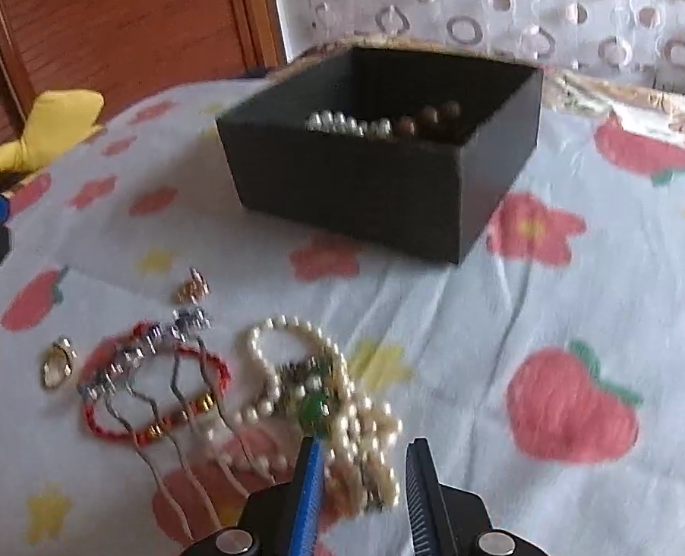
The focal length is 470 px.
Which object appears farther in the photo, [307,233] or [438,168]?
[307,233]

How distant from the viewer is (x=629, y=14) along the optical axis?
1.40 metres

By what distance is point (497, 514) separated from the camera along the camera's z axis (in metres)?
0.12

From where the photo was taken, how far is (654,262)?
0.18 metres

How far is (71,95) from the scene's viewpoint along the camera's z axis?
58.9cm

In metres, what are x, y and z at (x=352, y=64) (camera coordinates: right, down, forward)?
(0.005, -0.142, 0.287)

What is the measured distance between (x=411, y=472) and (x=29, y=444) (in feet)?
0.54

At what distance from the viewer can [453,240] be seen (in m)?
0.18

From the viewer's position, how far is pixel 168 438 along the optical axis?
6.07 inches

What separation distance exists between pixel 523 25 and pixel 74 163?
1882 millimetres

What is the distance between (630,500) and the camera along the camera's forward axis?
0.367 feet

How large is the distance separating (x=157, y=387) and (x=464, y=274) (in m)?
0.13

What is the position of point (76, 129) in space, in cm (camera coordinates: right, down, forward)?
(-41.8, -24.6, 62.8)

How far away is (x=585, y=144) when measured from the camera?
0.881ft

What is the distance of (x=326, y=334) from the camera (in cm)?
18.0

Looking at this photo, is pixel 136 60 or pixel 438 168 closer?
pixel 438 168

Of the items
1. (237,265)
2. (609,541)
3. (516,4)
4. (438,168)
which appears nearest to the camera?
(609,541)

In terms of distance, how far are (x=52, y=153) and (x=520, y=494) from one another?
0.76 meters

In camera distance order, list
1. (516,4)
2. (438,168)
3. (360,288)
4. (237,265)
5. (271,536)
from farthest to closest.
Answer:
1. (516,4)
2. (237,265)
3. (360,288)
4. (438,168)
5. (271,536)

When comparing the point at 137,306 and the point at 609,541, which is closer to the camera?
the point at 609,541

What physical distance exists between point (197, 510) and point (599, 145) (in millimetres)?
302

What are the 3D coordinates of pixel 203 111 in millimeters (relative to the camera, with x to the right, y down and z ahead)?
(-127, -156, 399)

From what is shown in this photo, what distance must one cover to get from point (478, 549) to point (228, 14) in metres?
1.39
